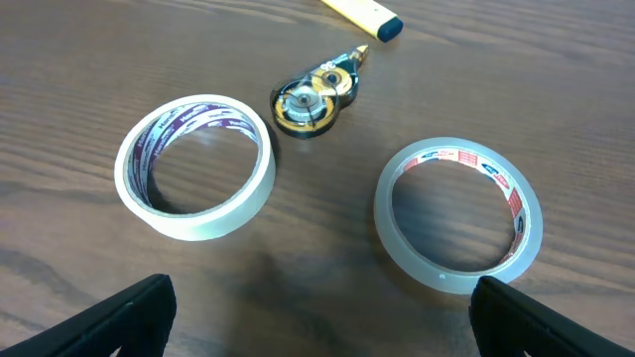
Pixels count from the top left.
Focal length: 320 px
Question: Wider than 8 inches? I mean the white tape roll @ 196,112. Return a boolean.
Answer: false

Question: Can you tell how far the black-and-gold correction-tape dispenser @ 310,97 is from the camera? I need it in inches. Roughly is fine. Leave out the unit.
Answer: 9

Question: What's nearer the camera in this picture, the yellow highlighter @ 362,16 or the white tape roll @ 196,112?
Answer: white tape roll

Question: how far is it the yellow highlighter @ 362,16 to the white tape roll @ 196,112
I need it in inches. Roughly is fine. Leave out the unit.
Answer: 6

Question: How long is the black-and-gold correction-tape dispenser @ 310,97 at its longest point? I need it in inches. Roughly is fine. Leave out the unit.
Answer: 3

